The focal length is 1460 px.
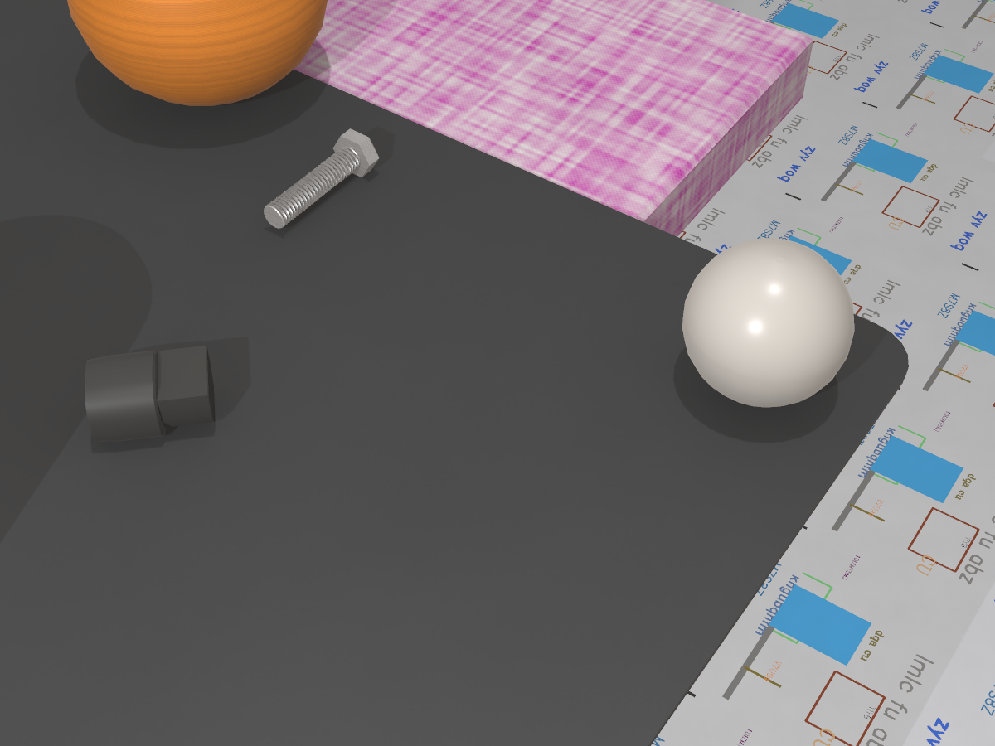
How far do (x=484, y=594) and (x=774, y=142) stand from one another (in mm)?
1311

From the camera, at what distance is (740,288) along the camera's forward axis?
352 millimetres

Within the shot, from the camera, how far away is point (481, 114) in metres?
0.468

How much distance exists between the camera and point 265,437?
0.371 metres

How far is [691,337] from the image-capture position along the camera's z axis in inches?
14.30

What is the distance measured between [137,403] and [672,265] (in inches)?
6.09

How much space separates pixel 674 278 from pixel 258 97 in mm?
153

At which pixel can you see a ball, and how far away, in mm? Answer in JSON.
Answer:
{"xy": [768, 322], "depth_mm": 348}

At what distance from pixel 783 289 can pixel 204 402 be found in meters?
0.144

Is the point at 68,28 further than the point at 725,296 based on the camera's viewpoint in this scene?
Yes

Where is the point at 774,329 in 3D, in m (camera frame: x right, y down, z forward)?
(0.066, -0.010, 0.348)

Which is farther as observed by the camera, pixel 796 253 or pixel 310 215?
pixel 310 215

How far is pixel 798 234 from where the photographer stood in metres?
1.473

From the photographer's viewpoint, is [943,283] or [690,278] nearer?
[690,278]

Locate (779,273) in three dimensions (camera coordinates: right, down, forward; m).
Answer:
(0.068, -0.024, 0.351)

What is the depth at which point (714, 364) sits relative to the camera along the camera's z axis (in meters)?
0.359

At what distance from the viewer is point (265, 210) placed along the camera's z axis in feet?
1.380

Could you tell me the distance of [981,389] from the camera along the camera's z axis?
1326mm
